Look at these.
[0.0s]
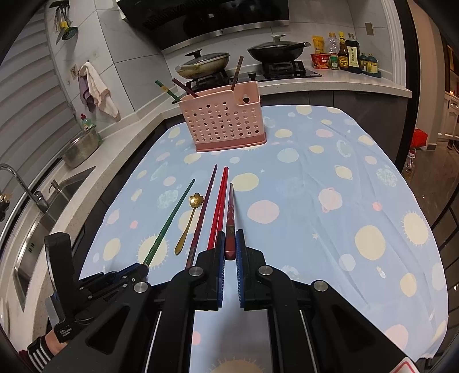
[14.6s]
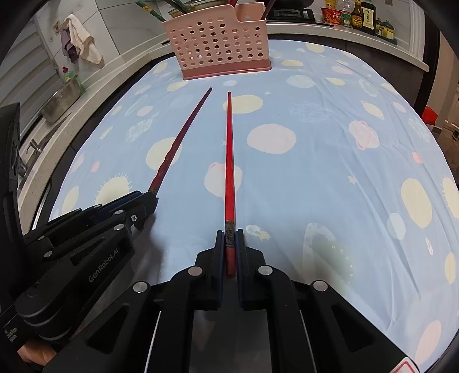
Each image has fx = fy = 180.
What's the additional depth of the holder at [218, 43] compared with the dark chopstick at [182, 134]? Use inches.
Roughly 1.2 inches

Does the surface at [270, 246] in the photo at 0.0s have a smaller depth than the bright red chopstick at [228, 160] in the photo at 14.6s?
No

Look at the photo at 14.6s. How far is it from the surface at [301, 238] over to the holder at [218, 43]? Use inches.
Roughly 13.0 inches

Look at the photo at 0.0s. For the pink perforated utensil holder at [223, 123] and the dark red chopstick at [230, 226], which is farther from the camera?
The pink perforated utensil holder

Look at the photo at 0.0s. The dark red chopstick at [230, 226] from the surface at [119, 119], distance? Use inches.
Roughly 37.9 inches

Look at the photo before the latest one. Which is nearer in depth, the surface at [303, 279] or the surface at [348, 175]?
The surface at [303, 279]

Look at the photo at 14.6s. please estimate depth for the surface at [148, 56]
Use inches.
Roughly 20.2 inches

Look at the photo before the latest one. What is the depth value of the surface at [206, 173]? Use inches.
Roughly 14.9 inches

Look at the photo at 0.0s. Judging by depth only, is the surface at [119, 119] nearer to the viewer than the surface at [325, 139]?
No

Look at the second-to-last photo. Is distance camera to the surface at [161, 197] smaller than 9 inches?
No

